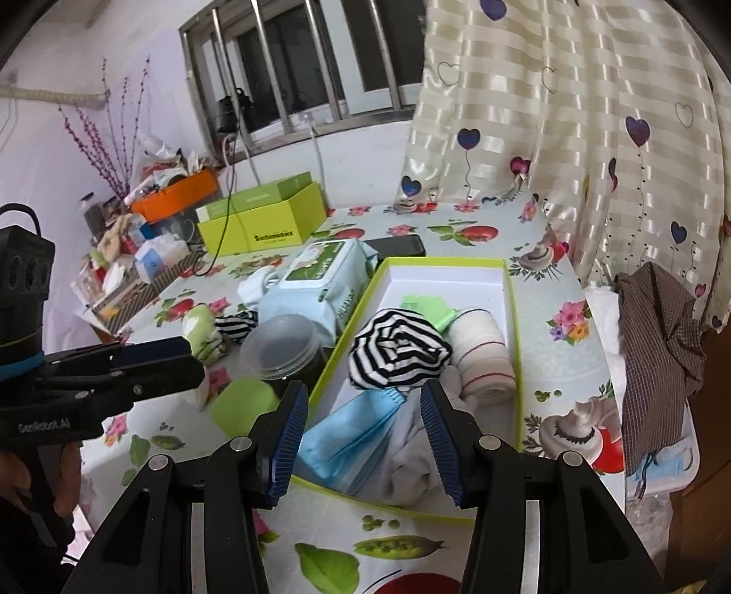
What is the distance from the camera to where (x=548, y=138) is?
399mm

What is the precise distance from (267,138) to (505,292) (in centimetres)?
69.3

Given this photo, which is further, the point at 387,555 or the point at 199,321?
the point at 199,321

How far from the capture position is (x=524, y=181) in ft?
1.53

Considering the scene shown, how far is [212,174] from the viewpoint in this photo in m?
0.72

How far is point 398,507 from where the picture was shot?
142 millimetres

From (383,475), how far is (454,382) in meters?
0.08

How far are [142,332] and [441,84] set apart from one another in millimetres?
736

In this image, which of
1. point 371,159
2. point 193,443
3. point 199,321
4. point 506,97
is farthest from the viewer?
point 371,159

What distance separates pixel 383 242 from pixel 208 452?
1.285ft

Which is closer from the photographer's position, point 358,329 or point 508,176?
point 358,329

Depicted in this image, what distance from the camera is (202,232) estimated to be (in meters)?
0.60

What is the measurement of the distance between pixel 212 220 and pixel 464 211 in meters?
0.55

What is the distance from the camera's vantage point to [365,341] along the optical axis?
0.23 meters

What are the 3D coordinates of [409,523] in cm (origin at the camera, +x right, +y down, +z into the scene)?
(3.0, 14.7, 14.5)

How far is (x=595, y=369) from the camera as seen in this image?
7.30 inches

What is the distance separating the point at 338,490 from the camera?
160mm

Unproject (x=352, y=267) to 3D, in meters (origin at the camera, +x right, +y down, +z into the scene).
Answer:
(-0.014, -0.034, 0.329)

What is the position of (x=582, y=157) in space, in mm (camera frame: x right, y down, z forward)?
(424, -281, 399)

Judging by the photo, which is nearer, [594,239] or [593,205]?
[593,205]

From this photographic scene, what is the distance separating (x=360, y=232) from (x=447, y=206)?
8.04 inches

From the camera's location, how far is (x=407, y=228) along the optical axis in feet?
1.73

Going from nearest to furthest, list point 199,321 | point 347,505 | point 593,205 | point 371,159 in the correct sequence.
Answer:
1. point 347,505
2. point 199,321
3. point 593,205
4. point 371,159
